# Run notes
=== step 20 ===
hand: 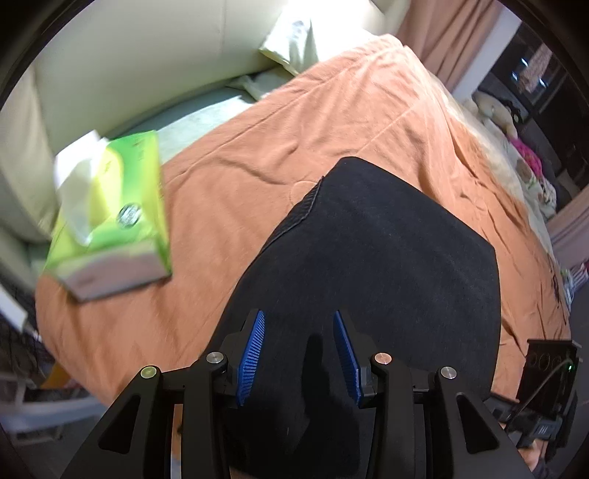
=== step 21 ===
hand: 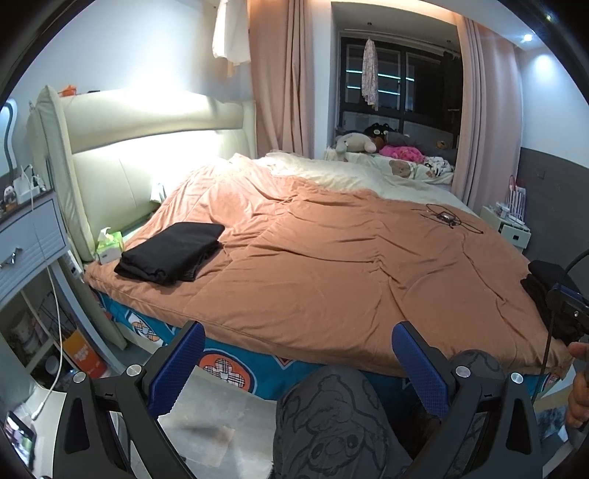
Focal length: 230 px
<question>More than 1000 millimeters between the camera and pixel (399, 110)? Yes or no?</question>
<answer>yes</answer>
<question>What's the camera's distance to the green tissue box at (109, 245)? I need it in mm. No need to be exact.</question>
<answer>535 millimeters</answer>
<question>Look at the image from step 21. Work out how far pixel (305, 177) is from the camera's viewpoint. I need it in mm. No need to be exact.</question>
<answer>1237 millimeters</answer>
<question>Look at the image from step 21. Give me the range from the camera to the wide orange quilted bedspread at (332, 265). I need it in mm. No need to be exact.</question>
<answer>583 millimeters</answer>
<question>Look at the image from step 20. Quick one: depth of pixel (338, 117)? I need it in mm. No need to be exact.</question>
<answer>284 millimeters</answer>
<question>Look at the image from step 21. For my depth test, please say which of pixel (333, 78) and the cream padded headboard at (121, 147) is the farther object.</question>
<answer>pixel (333, 78)</answer>
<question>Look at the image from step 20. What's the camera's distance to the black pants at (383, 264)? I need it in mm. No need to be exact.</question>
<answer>169 millimeters</answer>
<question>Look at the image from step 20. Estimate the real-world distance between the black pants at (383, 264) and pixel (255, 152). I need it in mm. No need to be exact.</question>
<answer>190 millimeters</answer>
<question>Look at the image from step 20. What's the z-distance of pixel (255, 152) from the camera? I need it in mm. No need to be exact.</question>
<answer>246 millimeters</answer>
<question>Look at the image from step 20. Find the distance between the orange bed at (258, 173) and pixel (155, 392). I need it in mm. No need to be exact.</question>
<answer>227 millimeters</answer>
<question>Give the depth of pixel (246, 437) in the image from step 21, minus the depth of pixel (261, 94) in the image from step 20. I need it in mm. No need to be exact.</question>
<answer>162 millimeters</answer>
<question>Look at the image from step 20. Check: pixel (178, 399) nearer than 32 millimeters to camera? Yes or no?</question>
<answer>no</answer>
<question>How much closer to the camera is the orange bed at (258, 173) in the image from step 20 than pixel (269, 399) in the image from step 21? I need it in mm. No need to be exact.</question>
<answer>221 millimeters</answer>
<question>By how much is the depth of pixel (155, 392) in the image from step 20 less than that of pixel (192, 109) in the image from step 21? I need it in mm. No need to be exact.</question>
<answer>959 millimeters</answer>
